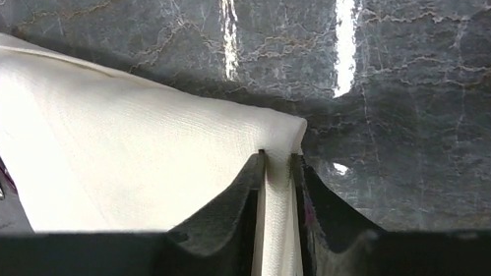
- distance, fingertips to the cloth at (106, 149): 111 mm
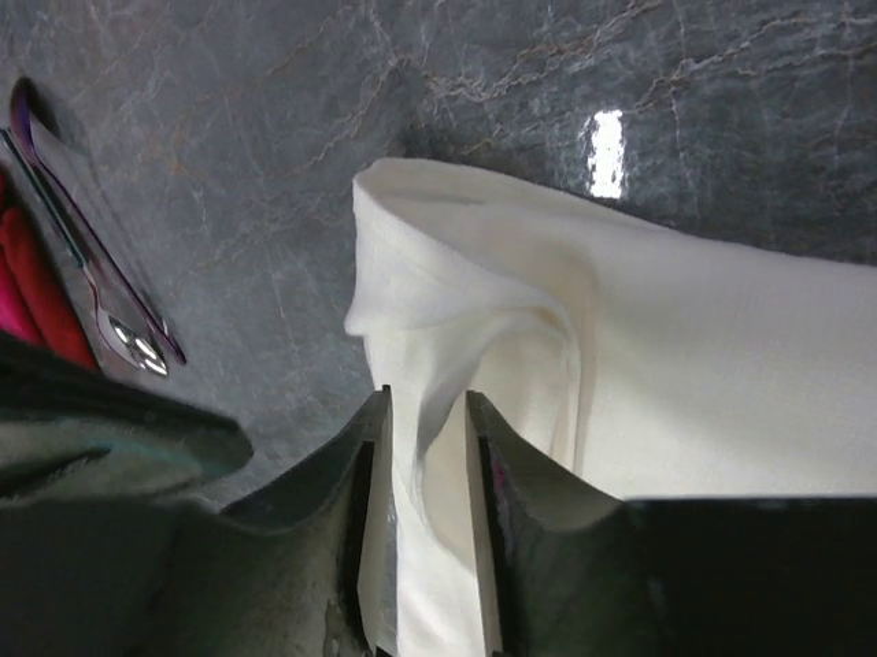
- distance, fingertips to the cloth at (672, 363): 67 mm
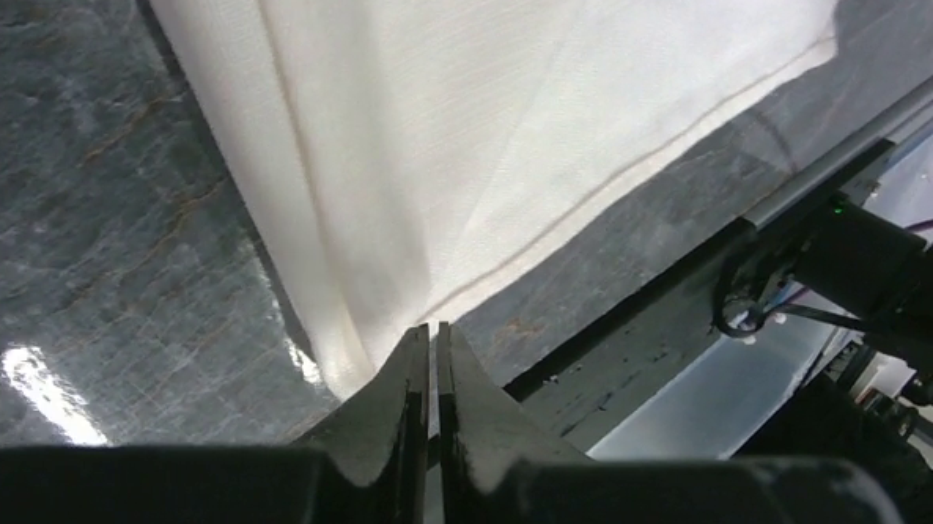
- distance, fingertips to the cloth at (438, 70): 64 mm
